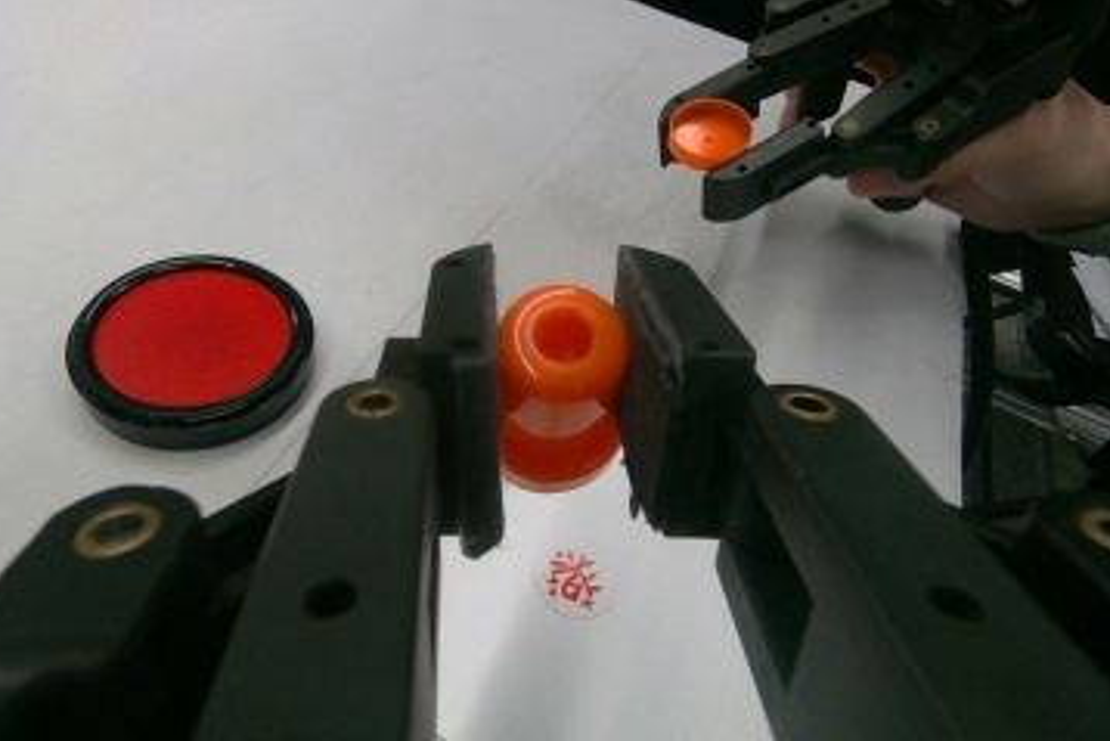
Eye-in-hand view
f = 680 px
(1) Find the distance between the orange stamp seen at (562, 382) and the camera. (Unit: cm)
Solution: 9.4
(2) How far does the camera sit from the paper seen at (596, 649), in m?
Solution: 0.174
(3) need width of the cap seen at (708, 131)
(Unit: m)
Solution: 0.027
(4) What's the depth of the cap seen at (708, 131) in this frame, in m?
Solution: 0.224
